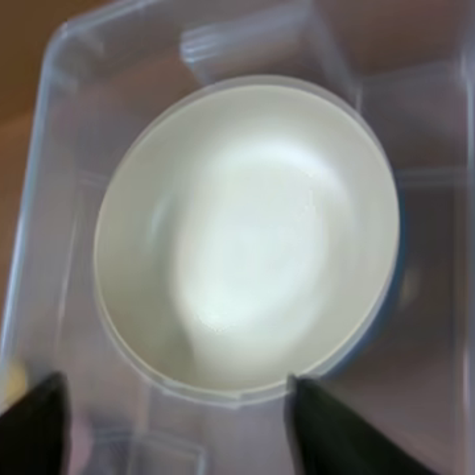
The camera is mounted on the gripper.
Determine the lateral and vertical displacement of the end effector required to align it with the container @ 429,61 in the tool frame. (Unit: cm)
Shift 16.4cm to the right and 5.9cm up.
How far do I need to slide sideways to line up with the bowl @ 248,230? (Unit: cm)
My estimate is 4.0cm to the right.
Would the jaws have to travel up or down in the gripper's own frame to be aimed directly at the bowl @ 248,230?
Move down.
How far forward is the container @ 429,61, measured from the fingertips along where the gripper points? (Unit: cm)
Approximately 24.8cm.
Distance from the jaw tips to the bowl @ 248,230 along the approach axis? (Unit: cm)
Close to 21.0cm.
